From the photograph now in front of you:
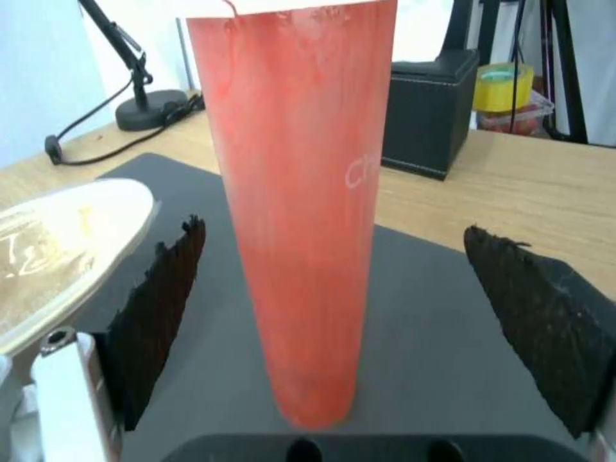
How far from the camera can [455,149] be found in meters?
0.393

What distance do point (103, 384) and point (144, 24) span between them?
35.65 inches

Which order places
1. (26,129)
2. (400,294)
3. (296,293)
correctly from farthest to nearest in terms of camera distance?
(26,129) → (400,294) → (296,293)

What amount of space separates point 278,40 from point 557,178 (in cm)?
40.1

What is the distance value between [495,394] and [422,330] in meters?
0.053

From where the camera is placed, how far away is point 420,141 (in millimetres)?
379

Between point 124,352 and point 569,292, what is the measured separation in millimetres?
111

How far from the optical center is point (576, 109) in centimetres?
162.0

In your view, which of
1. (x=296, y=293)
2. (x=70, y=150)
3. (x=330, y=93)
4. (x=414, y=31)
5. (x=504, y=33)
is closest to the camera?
(x=330, y=93)

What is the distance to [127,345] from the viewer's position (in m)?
0.075

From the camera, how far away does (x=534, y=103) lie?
643 millimetres

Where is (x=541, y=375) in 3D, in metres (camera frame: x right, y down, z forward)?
(0.065, 0.031, 0.086)

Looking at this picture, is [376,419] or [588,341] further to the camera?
[376,419]

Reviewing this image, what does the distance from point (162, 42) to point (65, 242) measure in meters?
0.642

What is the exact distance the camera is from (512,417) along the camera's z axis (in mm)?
180

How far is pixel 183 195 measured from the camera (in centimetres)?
40.5

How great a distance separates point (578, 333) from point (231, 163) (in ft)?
0.356

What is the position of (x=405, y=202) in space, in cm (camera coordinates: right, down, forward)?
(10.9, -2.4, 34.9)

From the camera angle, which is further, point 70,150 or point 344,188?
point 70,150

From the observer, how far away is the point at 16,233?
0.253m

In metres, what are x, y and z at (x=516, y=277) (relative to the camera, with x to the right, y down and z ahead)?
(0.063, 0.011, 0.094)

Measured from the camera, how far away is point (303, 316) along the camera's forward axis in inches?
5.54
